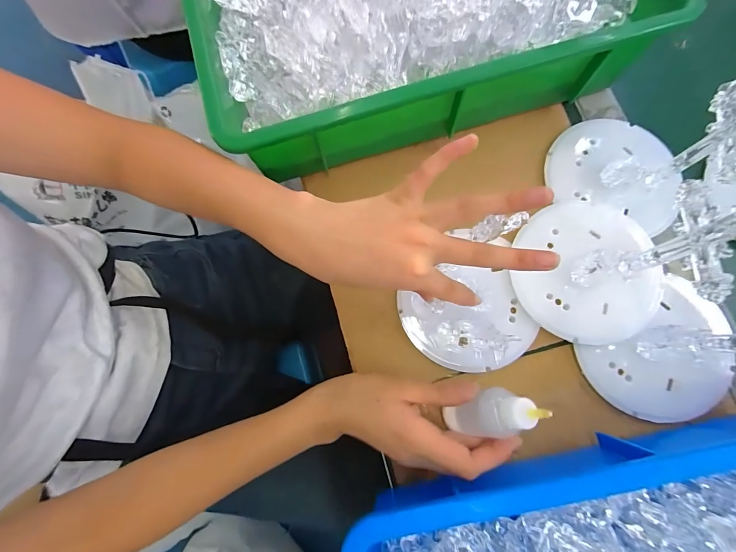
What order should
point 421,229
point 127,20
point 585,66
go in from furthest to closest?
point 127,20 > point 585,66 > point 421,229

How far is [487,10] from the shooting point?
0.893ft

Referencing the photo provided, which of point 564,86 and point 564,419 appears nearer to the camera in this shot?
point 564,419

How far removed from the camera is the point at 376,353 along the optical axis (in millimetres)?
313

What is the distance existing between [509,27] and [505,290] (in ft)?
0.75

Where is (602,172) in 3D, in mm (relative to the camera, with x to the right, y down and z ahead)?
(227, -100, 332)

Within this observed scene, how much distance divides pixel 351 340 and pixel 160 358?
210 mm

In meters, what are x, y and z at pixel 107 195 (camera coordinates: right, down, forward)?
(-0.568, -0.175, 0.747)

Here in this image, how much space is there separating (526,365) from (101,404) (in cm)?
40.5

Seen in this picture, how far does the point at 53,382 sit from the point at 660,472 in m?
0.46

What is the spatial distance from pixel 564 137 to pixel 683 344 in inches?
8.60

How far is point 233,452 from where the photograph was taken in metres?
0.27

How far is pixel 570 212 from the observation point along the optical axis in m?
0.33

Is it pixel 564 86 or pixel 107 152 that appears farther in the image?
pixel 564 86

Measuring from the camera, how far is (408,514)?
210 mm

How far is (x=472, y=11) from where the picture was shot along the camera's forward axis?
0.28 m

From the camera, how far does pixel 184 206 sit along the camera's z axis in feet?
0.93

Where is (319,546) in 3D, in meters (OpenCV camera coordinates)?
(-0.119, 0.660, 0.836)

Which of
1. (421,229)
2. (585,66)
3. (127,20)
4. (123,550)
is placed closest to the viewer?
(421,229)

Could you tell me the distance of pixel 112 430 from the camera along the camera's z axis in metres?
0.35

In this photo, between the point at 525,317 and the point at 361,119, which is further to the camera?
the point at 525,317

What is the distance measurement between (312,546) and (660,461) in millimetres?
891

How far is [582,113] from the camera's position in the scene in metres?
0.36
